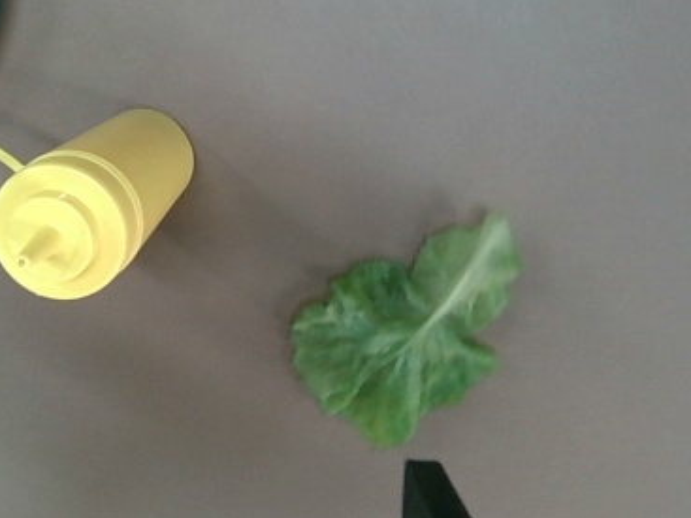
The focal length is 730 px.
Input: Imagine showing someone this image flipped left-to-right; which object would they see farther right, the lettuce leaf or the yellow squeeze bottle seen at (x=74, y=213)?
(A) the lettuce leaf (B) the yellow squeeze bottle
Output: B
Input: If this photo were flipped top to bottom, would the lettuce leaf appear to the right or left of the yellow squeeze bottle seen at (x=74, y=213)?
(A) left (B) right
Output: B
Input: Reading the photo as a north-up map, which of the yellow squeeze bottle seen at (x=74, y=213) or the lettuce leaf would you reach first when walking in from its southern edge?
(A) the lettuce leaf (B) the yellow squeeze bottle
Output: A
Input: Moving at the same steady speed straight from the camera, which could the gripper reach first, the yellow squeeze bottle seen at (x=74, y=213) or the lettuce leaf?
(A) the lettuce leaf (B) the yellow squeeze bottle
Output: B
Input: Would the lettuce leaf need a longer hook than the yellow squeeze bottle seen at (x=74, y=213) to pull it in to the camera?
(A) no (B) yes
Output: B
